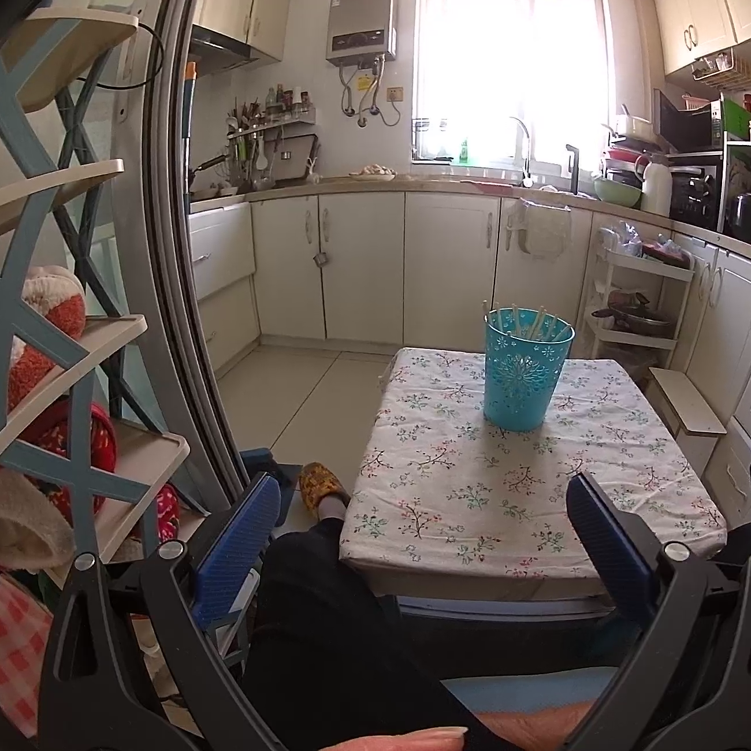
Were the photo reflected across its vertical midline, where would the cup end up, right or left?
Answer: left
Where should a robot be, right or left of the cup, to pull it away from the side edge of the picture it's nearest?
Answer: left
